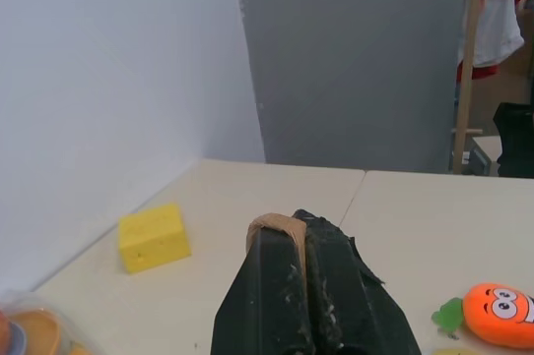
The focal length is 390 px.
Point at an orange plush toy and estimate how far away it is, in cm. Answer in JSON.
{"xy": [501, 315], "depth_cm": 35.7}
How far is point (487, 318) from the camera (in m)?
0.363
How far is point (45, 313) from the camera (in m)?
0.446
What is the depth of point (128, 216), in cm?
60.2
